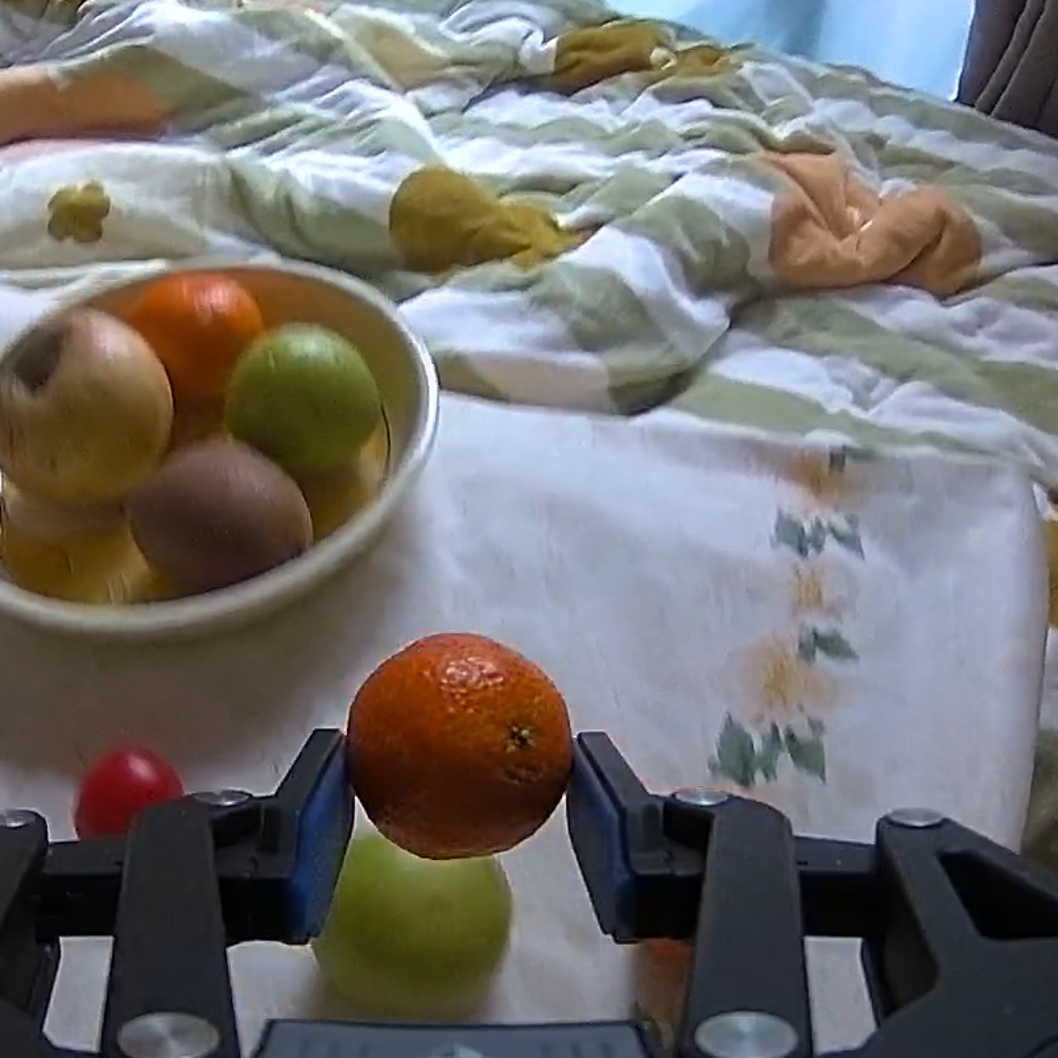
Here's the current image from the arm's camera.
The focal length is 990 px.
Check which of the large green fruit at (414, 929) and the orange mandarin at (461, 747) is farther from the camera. the large green fruit
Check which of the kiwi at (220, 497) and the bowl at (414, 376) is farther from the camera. the bowl
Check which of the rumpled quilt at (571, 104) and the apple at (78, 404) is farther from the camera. the rumpled quilt
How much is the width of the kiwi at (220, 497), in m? 0.055 m, roughly.
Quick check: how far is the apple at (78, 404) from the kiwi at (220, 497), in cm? I get 6.1 cm.
